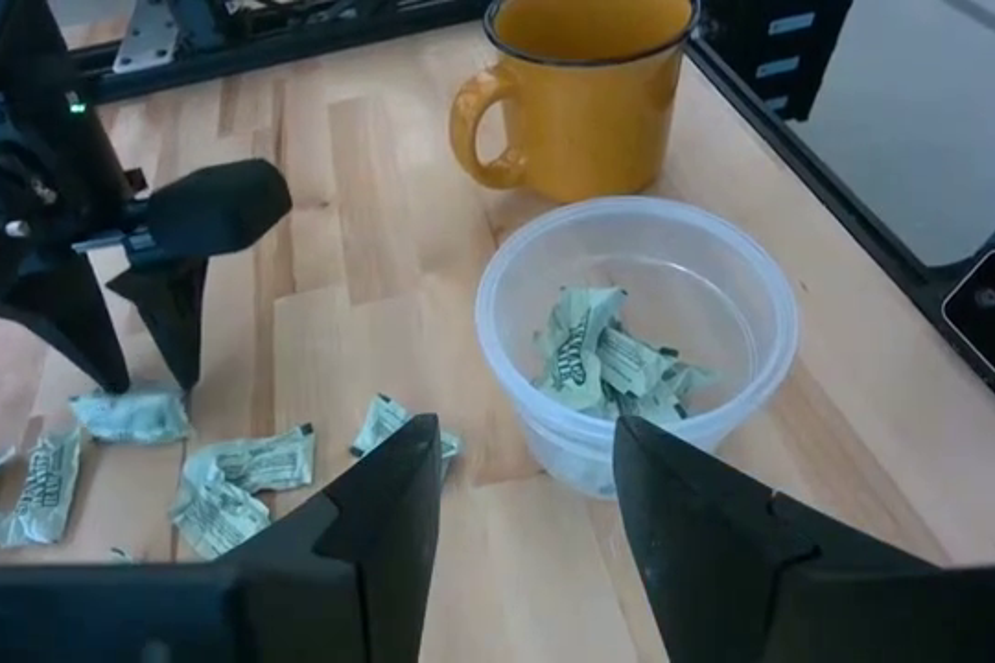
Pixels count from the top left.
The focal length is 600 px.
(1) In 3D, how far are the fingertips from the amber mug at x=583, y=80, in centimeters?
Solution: 24 centimeters
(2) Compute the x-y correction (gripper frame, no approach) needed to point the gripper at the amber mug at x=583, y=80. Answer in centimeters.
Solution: right: 4 centimeters, then up: 7 centimeters
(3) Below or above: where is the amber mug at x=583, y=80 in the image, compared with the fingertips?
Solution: above
